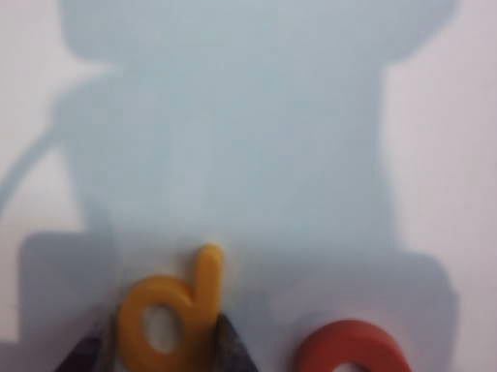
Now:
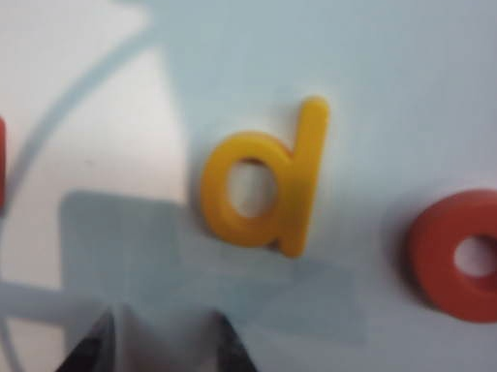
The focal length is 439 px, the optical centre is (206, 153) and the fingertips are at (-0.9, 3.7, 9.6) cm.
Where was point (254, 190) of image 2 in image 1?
[164, 329]
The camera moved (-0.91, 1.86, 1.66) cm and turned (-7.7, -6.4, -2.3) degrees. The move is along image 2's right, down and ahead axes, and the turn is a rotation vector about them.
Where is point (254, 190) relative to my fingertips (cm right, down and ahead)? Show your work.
In image 1: (164, 329)
Lens distortion: small
Corrected for the turn = (164, 329) rotated by (7.7, 6.4, 2.3) degrees = (208, 262)
Shift in y = 262 − 190 = 72 px
Pixels from centre = 262 − 153 = 109 px
Depth = (focal length × move down − pixels from centre × move ahead) ÷ shift = (439 × 1.86 − 109 × 1.66) ÷ 72 = (816.54 − 180.94) ÷ 72 = 635.6 ÷ 72 = 8.8 cm
Right of the camera = (x − centre x) × depth ÷ focal length = (254 − 206) × 8.8 ÷ 439 = 1.0 cm
Down from the camera = (y − centre y) × depth ÷ focal length = (190 − 153) × 8.8 ÷ 439 = 0.7 cm
From the fingertips = (right, down, depth) − fingertips = (1.0, 0.7, 8.8) − (-0.9, 3.7, 9.6) = (1.9, -3.0, -0.8) cm
Is that point where the fingertips would close? no
